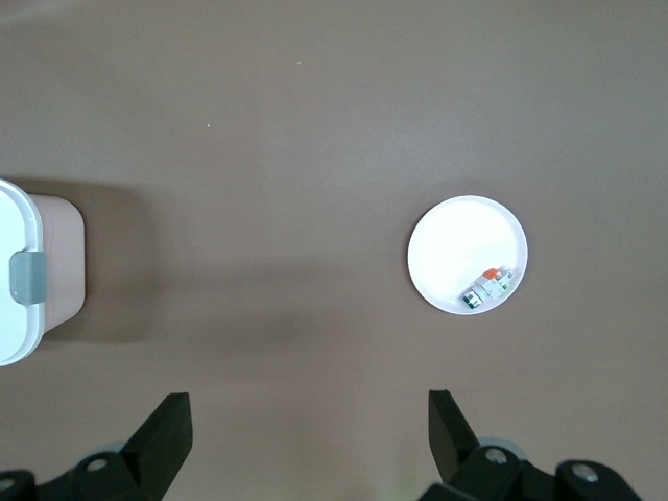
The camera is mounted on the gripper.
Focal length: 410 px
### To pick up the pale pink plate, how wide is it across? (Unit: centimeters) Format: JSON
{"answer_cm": 18.7}

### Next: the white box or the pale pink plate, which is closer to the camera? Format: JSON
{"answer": "white box"}

